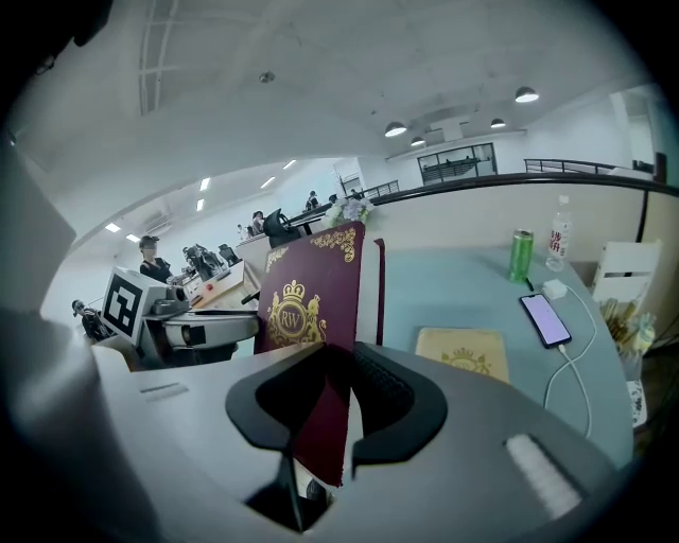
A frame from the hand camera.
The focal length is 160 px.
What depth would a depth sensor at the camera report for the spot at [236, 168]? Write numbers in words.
two thousand nineteen millimetres
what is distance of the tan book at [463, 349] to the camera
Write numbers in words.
two hundred twenty-one millimetres
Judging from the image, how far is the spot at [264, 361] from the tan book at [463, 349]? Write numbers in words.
three hundred fourteen millimetres
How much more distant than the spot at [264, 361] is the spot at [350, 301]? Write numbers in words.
thirty-five millimetres
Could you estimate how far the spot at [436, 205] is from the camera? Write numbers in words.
five hundred sixty millimetres
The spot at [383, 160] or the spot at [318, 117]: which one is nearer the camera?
the spot at [318, 117]
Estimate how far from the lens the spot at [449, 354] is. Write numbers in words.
two hundred twenty-six millimetres
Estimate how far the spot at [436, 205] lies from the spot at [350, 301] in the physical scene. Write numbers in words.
six hundred forty-one millimetres
